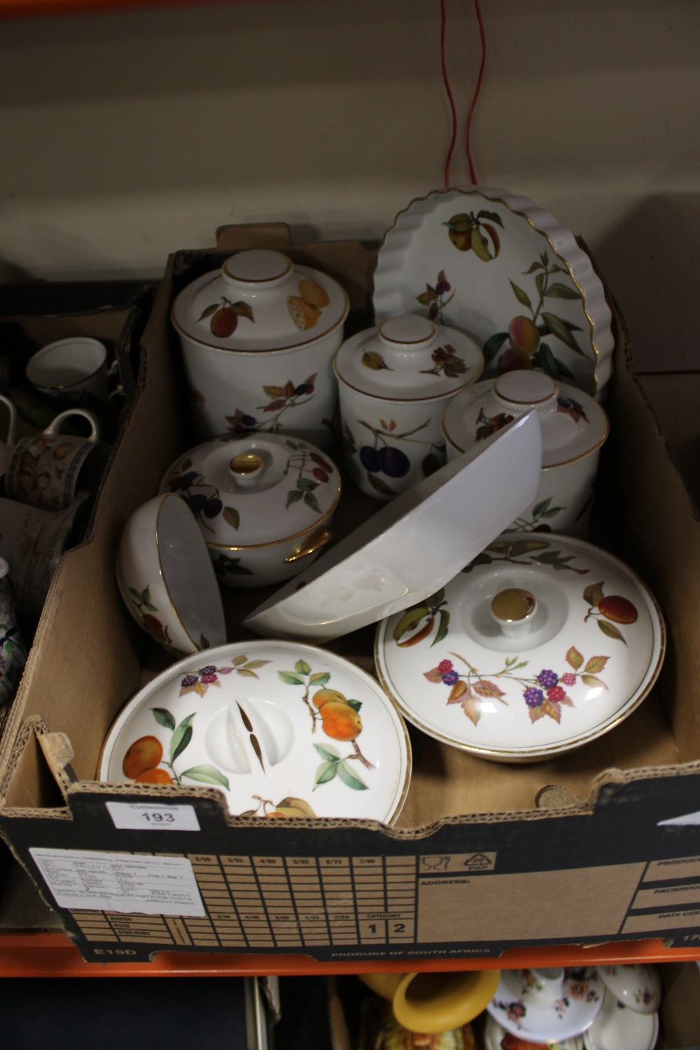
Depth comparison between the surface at (307,133) and the tureen lid with gold knob at (525,650): which is farther?
=> surface at (307,133)
For the surface at (589,207) and the surface at (628,614), whose distance to the camera is larger?
=> surface at (589,207)
what is distance of the casserole lid at (255,487) to the camera
Answer in cm. Round it. Leave out the unit.
=> 102
How much distance separates the camera from the surface at (78,176), in cm? Round it. Leave out the unit.
=> 118
